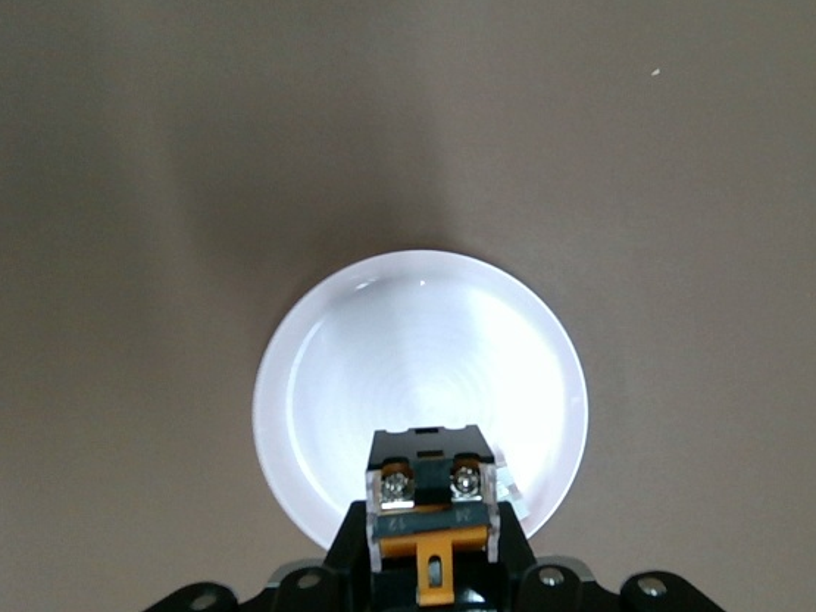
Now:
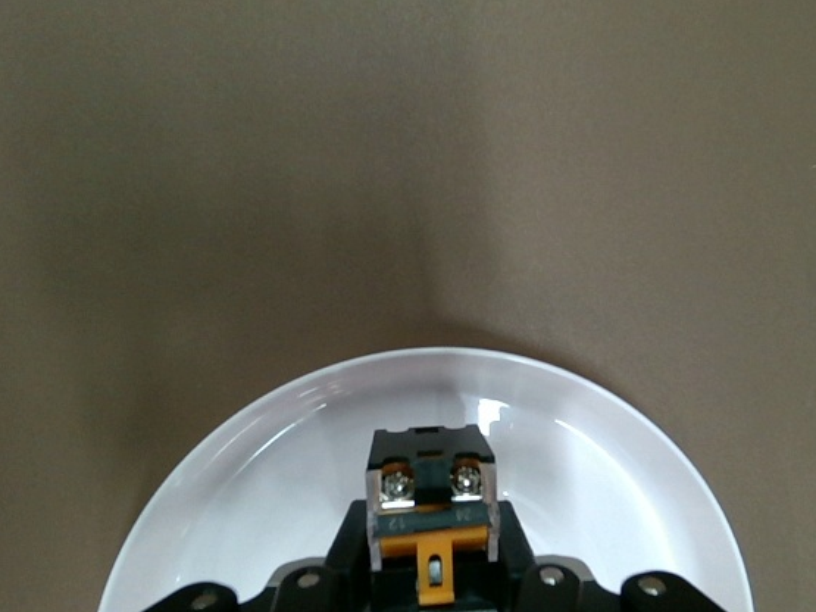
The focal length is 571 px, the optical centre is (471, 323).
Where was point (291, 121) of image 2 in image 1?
[333, 140]
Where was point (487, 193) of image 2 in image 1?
[438, 172]
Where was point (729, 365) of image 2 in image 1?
[579, 259]
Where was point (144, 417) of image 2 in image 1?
[268, 297]
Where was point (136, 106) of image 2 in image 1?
[254, 137]
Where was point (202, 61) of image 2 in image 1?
[286, 111]
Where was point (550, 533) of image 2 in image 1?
[480, 351]
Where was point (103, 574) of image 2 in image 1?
[252, 379]
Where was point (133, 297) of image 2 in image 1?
[258, 236]
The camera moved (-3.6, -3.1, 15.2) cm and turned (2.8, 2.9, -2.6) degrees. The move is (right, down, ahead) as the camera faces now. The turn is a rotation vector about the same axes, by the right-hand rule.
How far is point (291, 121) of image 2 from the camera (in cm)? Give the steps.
In image 1: (333, 140)
Lens distortion: small
Corrected for the turn = (333, 140) rotated by (-2.8, -2.9, 2.6) degrees = (312, 161)
Disparity in y = 161 - 121 = 40 px
Pixels from centre = 161 - 323 = -162 px
Depth = (focal length · move down - pixels from centre · move ahead) / disparity = (571 · (-3.1) - (-162) · 15.2) / 40 = (-1770.1 - (-2462.4)) / 40 = 692.3 / 40 = 17.3 cm
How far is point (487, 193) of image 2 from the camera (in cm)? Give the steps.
In image 1: (438, 172)
Lens distortion: small
Corrected for the turn = (438, 172) rotated by (-2.8, -2.9, 2.6) degrees = (416, 199)
Disparity in x = 416 - 487 = -71 px
Pixels from centre = 416 - 471 = -55 px
Depth = (focal length · move right - pixels from centre · move ahead) / disparity = (571 · (-3.6) - (-55) · 15.2) / (-71) = (-2055.6 - (-836)) / (-71) = -1219.6 / (-71) = 17.2 cm
